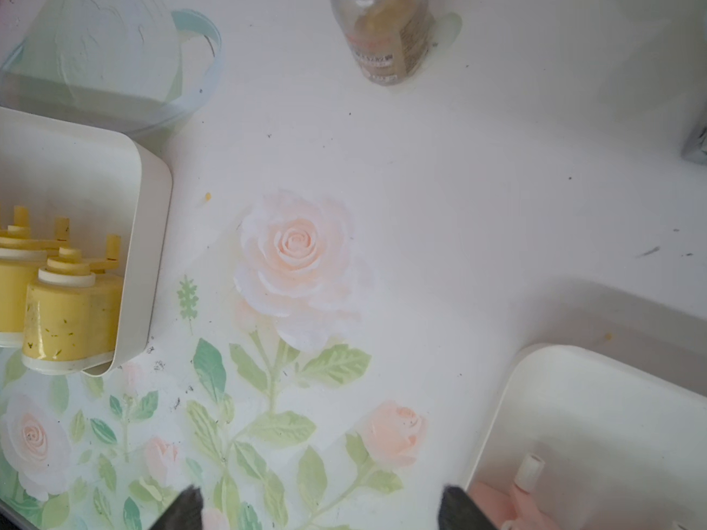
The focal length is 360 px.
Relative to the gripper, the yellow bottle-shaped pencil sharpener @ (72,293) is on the left.
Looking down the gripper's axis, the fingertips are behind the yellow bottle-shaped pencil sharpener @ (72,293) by 17.1 cm.
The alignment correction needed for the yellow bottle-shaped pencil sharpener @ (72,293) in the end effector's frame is 18.1 cm to the left and 2.8 cm down.
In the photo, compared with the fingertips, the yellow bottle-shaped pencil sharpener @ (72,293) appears higher.
